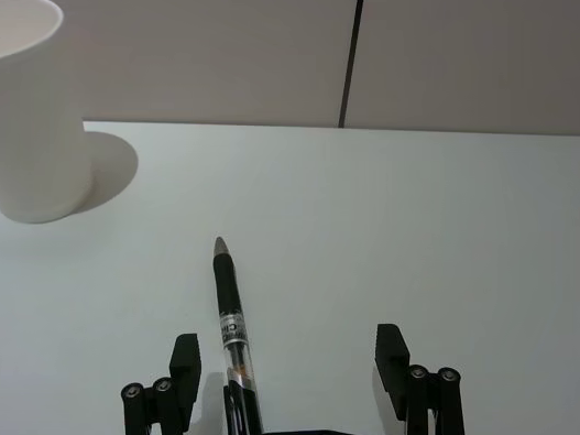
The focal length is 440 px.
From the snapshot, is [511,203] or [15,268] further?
[511,203]

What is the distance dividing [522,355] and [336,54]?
0.749 ft

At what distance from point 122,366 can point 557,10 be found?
13.99 inches

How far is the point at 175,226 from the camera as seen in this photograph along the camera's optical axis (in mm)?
285

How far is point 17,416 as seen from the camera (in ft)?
0.687

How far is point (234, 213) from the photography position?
29.5 cm

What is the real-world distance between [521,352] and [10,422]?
0.269 metres

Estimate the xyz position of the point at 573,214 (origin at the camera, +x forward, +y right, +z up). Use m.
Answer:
(0.309, 0.200, 0.002)

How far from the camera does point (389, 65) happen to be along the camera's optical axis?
0.322 m

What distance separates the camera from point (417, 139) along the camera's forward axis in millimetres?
352

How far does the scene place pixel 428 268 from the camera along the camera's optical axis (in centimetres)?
27.6

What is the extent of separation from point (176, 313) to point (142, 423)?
12.0 centimetres

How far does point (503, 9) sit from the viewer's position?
0.966ft

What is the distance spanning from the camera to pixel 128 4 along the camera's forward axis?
28.5 centimetres

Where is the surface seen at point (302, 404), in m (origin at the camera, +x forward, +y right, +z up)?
(0.220, 0.006, -0.095)

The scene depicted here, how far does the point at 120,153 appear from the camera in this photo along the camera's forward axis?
12.78 inches

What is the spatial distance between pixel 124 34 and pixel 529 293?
0.317 m

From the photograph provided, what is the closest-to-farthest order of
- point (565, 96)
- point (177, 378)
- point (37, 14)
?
point (177, 378), point (37, 14), point (565, 96)

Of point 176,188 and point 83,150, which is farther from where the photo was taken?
point 176,188

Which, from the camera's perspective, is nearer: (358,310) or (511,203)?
(358,310)

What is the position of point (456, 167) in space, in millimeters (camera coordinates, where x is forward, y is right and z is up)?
(333, 127, 38)

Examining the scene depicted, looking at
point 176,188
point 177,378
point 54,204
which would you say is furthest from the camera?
point 176,188

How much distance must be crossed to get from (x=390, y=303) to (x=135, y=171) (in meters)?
0.199
